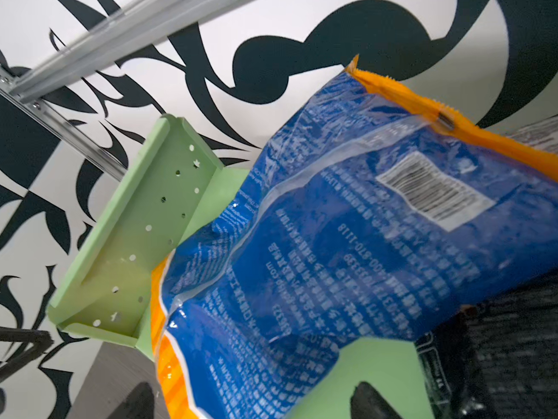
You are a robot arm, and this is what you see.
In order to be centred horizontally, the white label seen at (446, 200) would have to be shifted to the left.
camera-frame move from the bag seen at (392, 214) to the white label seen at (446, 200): 1.8 centimetres to the right, 0.5 centimetres up and 0.4 centimetres back
